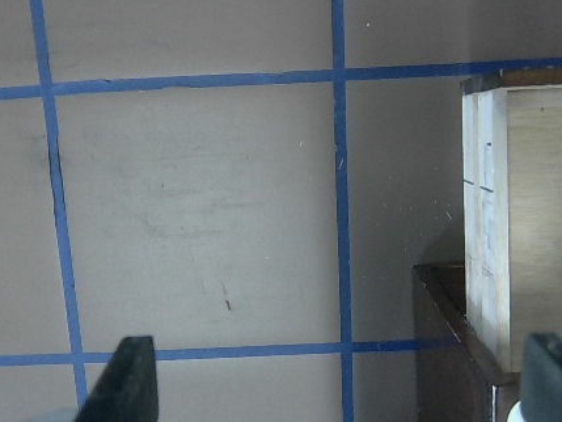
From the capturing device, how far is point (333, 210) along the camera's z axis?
20.12 inches

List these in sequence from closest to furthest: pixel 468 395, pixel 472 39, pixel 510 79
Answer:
pixel 510 79
pixel 468 395
pixel 472 39

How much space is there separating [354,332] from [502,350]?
19.9cm

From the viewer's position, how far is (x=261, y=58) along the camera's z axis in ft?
1.598

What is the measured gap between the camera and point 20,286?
1.745ft

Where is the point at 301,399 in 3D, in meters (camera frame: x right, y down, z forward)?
(0.019, 0.166, 0.547)

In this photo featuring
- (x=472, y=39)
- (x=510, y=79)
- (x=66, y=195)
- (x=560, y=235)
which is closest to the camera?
(x=510, y=79)

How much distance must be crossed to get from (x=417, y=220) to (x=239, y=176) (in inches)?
6.03

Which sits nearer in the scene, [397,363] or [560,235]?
[560,235]

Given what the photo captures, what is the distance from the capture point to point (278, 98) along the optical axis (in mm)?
493

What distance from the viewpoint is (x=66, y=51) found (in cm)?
49.0

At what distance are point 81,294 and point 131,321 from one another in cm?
4.8

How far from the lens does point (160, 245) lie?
52.1 cm

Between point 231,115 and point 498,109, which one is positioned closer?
point 498,109

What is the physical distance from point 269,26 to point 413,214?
19.3cm

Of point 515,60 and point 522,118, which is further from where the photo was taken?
point 515,60

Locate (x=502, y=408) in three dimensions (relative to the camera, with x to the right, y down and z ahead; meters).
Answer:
(0.114, 0.102, 0.316)

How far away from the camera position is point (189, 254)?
1.714 ft

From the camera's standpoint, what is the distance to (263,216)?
51.4cm

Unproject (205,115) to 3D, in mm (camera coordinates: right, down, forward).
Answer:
(-62, -77, 498)

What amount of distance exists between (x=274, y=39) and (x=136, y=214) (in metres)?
0.183

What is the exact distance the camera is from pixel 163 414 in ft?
1.814

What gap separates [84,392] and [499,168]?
410mm
